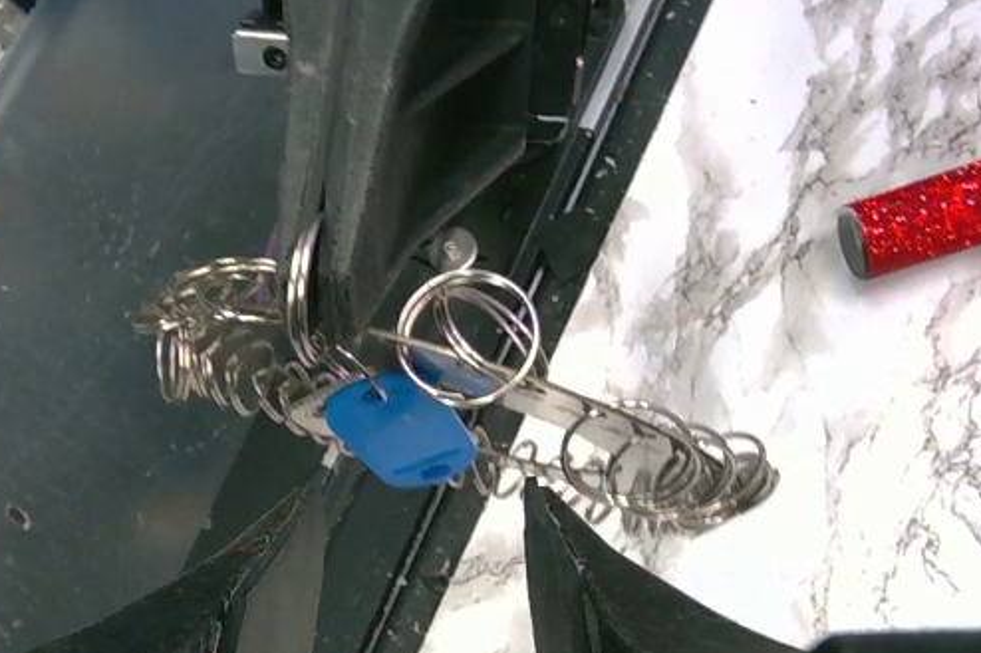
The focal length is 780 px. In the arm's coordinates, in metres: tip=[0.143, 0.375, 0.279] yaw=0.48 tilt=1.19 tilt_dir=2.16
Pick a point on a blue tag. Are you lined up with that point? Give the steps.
Blue tag: at (412, 437)
Going straight down, the gripper lands at: (422, 504)
Gap right in the picture ≈ 0.006 m
Gap up in the picture ≈ 0.006 m
Picture right, in the arm's axes = (cos(yaw), sin(yaw)) = (cos(0.48), sin(0.48)) = (0.887, 0.462)
Picture up, in the arm's axes = (-sin(yaw), cos(yaw)) = (-0.462, 0.887)
Move = gap right * picture right + gap up * picture up = 0.006 * (0.887, 0.462) + 0.006 * (-0.462, 0.887) = (0.003, 0.008) m
Target = tip + move = (0.143, 0.375) + (0.003, 0.008) = (0.146, 0.383) m
Distance to move = sqrt(0.003^2 + 0.008^2) = 0.009 m
Lined up (within 0.02 m)? 0.009 < 0.02, so yes
